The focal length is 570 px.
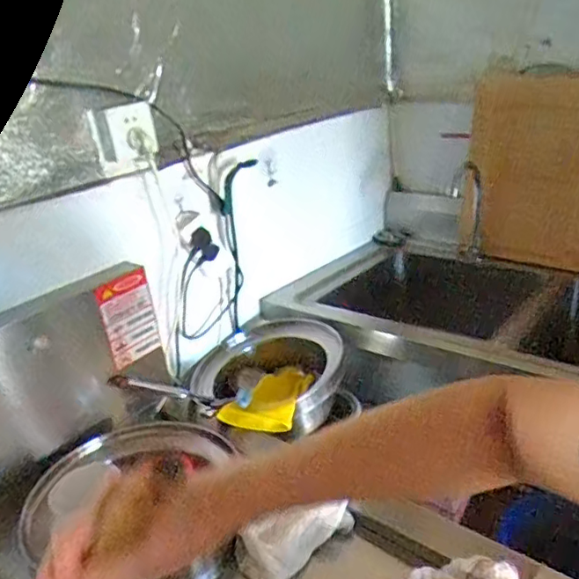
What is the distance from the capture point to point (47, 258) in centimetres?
97.2

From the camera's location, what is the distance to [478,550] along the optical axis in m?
0.751

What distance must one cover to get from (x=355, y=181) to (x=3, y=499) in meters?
1.372

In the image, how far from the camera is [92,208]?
3.341ft

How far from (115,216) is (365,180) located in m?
1.066

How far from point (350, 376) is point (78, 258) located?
639 mm

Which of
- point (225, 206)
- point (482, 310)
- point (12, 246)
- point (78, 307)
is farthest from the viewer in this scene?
point (482, 310)

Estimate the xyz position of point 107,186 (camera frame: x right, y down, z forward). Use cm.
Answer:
(-32.3, -18.4, 101.8)

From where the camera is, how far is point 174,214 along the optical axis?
1125 millimetres

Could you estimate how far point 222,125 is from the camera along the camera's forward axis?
118.7 cm

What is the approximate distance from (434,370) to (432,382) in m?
0.033

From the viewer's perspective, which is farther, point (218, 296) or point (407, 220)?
point (407, 220)

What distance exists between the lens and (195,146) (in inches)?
46.75

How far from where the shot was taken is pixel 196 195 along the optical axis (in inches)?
46.40

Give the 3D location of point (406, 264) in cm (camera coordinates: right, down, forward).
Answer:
(39.4, -8.5, 193.0)

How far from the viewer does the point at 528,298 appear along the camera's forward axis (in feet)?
5.930

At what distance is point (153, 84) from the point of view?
1020 mm

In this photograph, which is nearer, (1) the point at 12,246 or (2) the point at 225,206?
(1) the point at 12,246

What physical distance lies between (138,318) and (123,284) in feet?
0.260

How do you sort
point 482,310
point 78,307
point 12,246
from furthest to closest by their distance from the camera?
point 482,310
point 78,307
point 12,246

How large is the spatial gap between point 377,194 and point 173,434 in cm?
122.6

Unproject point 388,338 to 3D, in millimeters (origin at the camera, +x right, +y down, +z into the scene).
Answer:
(213, 105, 1227)

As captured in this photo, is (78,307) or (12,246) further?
(78,307)
